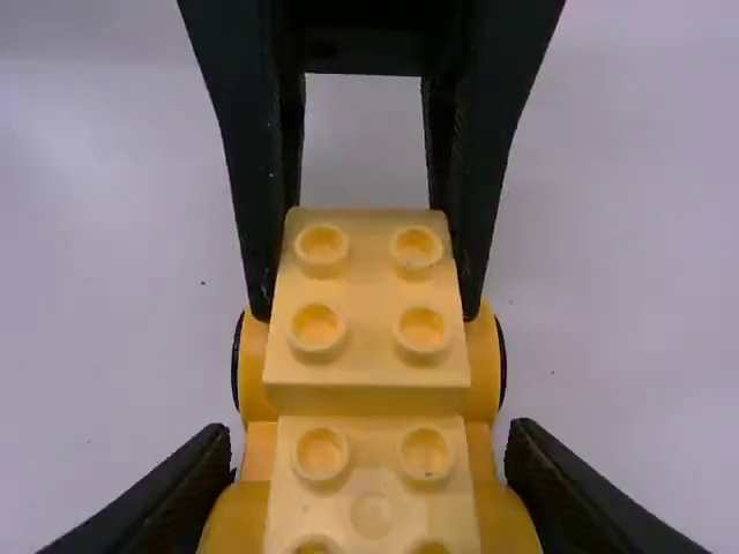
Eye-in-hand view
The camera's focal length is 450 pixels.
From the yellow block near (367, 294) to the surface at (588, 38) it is 27.2 centimeters.
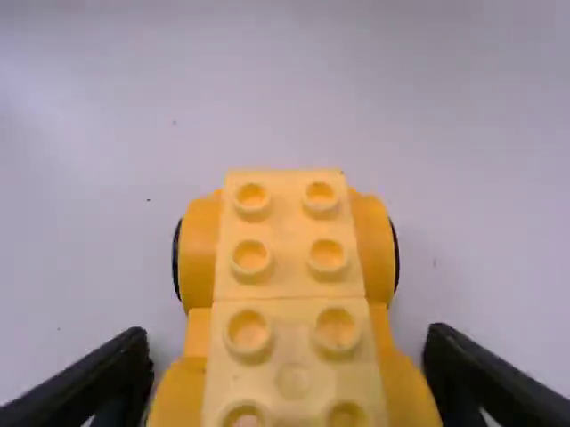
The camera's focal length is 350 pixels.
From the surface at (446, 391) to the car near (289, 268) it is 5.0 centimeters.
